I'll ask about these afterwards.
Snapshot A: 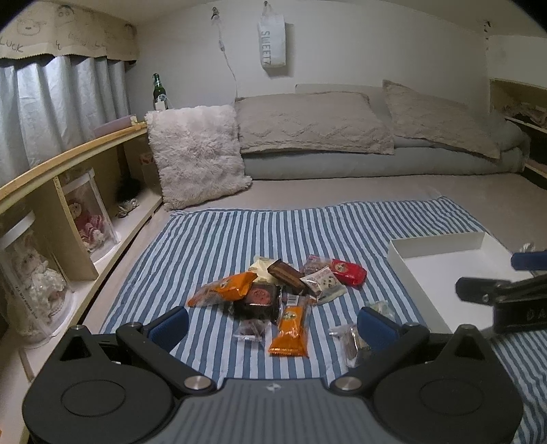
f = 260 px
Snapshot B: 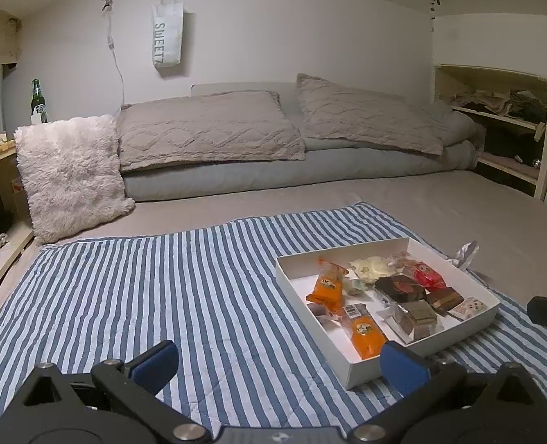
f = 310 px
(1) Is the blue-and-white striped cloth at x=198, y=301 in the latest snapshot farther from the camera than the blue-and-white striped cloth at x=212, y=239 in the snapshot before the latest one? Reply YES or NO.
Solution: NO.
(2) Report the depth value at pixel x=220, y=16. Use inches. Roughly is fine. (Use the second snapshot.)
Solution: 47
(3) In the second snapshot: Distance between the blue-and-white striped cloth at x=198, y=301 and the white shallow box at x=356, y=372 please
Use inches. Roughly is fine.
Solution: 12
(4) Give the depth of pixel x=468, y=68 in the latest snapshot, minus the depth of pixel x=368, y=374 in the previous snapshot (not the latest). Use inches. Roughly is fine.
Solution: 51
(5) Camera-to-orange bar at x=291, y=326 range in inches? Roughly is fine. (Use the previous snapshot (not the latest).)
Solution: 15
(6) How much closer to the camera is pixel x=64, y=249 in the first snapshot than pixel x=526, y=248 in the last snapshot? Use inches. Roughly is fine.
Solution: 11
